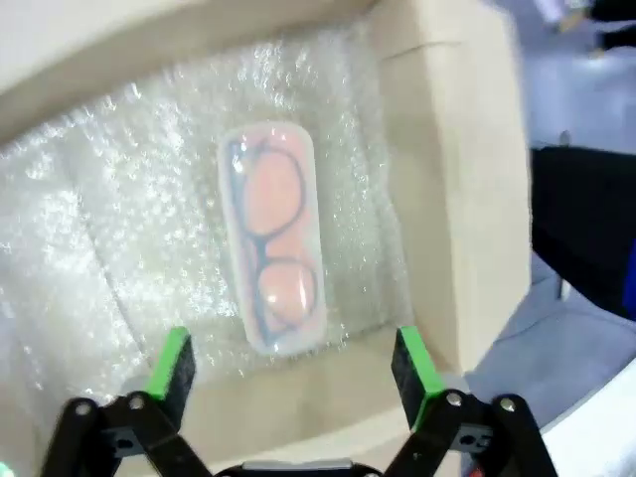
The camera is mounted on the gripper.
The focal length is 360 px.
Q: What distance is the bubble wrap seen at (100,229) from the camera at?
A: 0.221 meters
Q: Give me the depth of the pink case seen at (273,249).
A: 0.235 meters
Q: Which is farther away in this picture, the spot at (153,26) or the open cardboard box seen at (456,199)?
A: the open cardboard box seen at (456,199)
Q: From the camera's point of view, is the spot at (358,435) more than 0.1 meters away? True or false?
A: true
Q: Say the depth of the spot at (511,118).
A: 0.208 meters
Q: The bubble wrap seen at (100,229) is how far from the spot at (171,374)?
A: 0.166 meters
